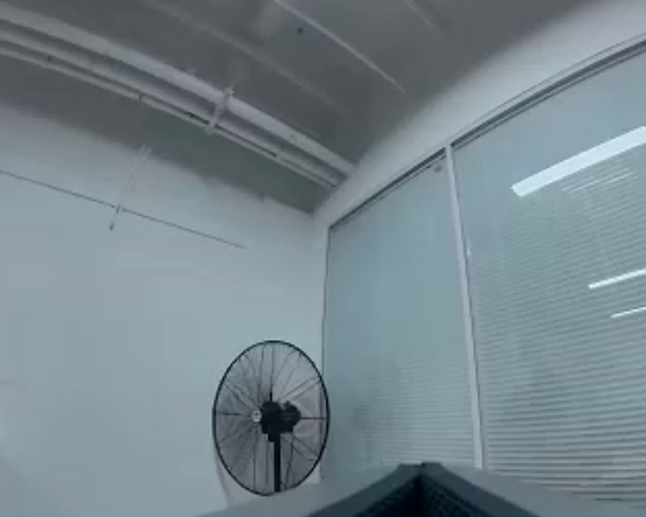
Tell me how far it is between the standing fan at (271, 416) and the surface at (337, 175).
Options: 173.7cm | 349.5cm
173.7cm
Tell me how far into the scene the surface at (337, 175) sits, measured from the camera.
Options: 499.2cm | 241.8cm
241.8cm
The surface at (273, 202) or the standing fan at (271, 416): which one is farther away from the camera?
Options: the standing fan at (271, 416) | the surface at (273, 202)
the surface at (273, 202)
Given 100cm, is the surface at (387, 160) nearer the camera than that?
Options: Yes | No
No
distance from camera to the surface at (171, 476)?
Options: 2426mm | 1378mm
1378mm
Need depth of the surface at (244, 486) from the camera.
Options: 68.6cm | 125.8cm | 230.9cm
125.8cm
